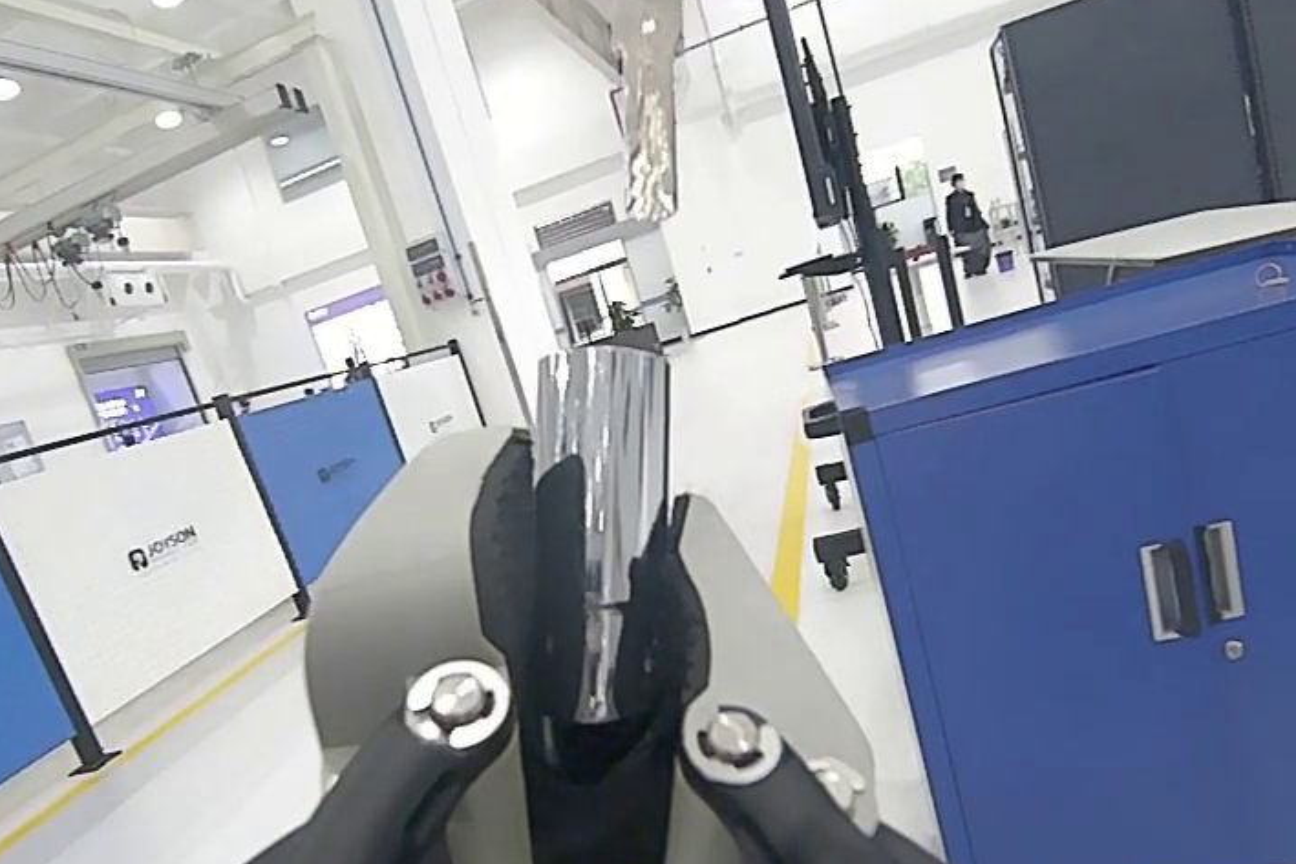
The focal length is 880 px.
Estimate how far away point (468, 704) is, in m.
0.09
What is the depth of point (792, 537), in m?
3.28
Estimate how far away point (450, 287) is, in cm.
602.0
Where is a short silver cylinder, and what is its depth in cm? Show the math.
Pixel: (602, 406)
Endpoints: (601, 344), (601, 722)
Size in the image = 722 - 344 = 378 px
Real size ≈ 4.9 cm
Depth = focal length · real size / size in the image = 880 · 4.9 / 378 = 11.4 cm
